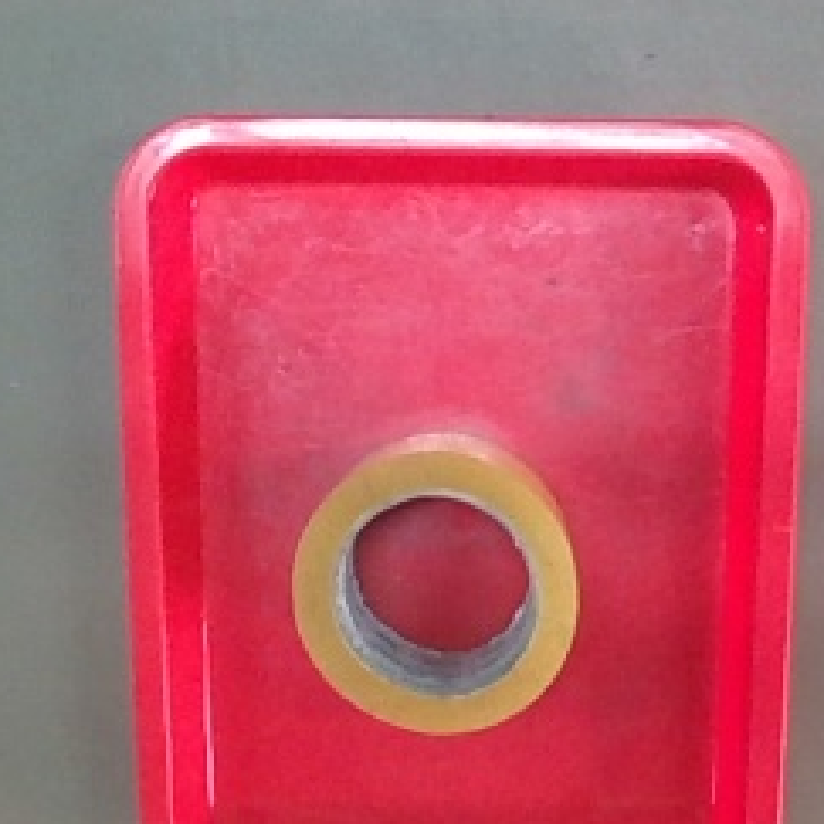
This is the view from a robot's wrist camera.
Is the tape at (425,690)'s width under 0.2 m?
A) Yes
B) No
A
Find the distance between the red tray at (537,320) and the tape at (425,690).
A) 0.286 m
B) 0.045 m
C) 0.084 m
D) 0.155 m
D
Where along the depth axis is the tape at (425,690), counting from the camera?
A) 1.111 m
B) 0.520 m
B
